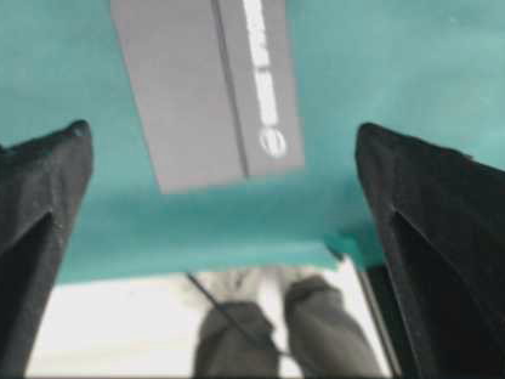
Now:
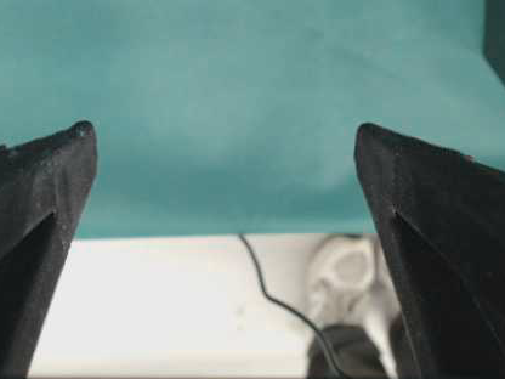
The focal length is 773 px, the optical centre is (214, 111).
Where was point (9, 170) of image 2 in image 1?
on the gripper
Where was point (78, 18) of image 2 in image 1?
out of view
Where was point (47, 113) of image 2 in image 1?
out of view
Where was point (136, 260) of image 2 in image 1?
out of view
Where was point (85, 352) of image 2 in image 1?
out of view
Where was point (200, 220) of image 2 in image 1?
out of view
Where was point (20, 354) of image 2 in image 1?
on the gripper
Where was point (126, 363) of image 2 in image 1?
out of view
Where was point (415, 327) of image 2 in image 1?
on the gripper
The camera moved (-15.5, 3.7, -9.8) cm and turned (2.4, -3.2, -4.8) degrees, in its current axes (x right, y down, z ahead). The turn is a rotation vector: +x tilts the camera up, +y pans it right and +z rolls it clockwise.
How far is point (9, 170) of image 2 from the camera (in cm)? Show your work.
In image 1: it moves with the camera, so can't triangulate
Depth ~ 12.8 cm
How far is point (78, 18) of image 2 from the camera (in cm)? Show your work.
In image 1: out of view, so can't triangulate
Depth ~ 42.9 cm
